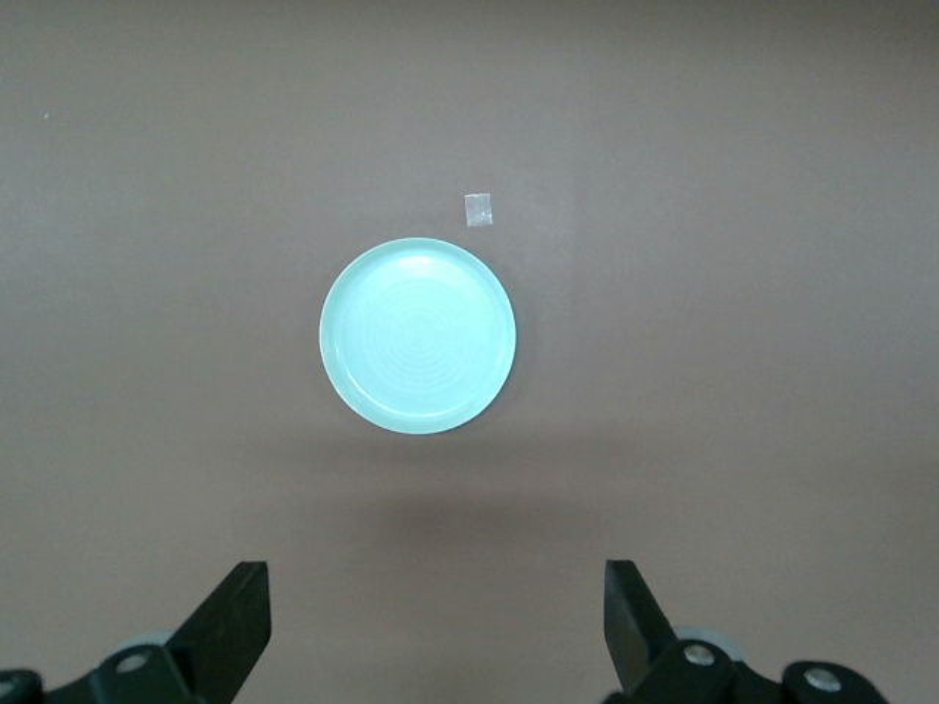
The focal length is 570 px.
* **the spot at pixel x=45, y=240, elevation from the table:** 0.0 centimetres
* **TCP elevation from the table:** 38.6 centimetres
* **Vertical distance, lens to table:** 54.4 centimetres
